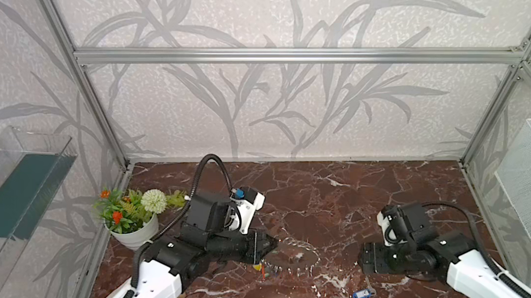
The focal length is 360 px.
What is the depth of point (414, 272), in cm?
75.9
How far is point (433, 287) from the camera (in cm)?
94.1
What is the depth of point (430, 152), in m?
1.283
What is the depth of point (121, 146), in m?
1.216
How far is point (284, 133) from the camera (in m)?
1.209
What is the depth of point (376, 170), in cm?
121.8
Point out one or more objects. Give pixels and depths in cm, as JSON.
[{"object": "key with blue tag", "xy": [365, 293], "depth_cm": 92.6}]
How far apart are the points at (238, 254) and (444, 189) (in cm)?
79.5
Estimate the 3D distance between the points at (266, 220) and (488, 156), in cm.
75.7
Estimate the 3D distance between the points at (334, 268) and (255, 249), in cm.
38.2
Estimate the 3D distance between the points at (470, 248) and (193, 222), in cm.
44.9
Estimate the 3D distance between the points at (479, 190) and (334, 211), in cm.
52.0
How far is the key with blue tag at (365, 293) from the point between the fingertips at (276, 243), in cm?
31.4
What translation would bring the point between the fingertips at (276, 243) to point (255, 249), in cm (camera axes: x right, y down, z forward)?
-3.9, -0.3, -10.2
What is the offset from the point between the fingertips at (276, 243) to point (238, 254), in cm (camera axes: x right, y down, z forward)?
-7.0, 0.7, -9.5
